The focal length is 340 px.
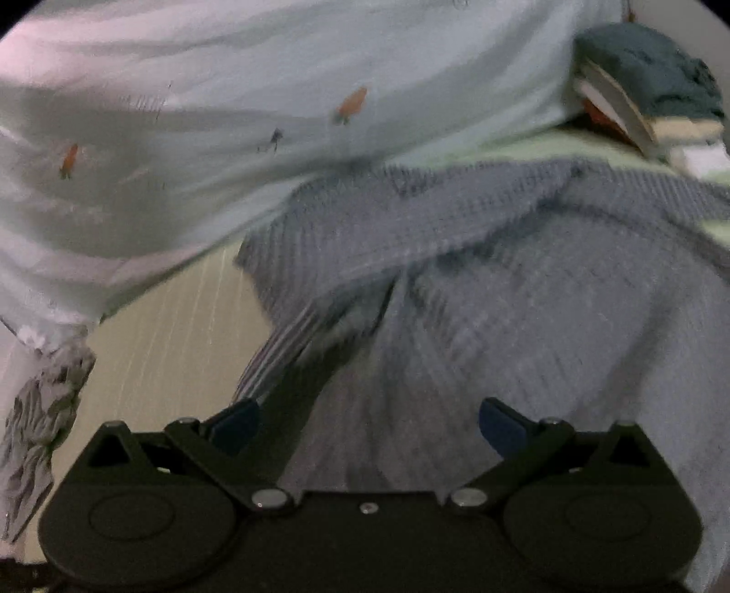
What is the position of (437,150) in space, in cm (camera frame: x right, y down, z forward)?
(11.7, -28.7, 53.8)

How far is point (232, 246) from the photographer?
0.55 m

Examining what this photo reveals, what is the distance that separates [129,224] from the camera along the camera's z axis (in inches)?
17.36

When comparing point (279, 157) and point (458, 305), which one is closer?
point (458, 305)

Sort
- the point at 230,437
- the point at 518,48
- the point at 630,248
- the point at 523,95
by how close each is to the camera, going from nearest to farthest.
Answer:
the point at 230,437
the point at 630,248
the point at 518,48
the point at 523,95

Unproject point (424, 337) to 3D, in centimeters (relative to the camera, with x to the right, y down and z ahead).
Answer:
(4.0, 1.8, 25.2)

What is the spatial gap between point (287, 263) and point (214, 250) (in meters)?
0.25

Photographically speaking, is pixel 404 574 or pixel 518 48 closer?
pixel 404 574

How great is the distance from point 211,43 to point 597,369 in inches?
21.46

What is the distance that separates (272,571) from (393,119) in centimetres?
54.6

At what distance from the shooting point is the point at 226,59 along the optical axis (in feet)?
1.06

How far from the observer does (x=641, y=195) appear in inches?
10.52

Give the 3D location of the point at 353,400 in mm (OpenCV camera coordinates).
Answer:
(-12, 60, 230)

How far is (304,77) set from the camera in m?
0.37

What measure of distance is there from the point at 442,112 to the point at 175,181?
436mm

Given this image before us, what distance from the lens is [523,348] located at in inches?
8.45

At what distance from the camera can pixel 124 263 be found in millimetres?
484

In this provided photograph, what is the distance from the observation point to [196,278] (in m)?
0.51

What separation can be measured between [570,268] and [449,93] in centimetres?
36.9

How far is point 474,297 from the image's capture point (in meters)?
0.26

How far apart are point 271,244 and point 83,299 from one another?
0.45 meters

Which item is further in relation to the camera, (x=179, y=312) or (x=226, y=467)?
(x=179, y=312)

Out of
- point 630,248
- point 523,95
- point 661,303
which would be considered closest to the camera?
point 661,303
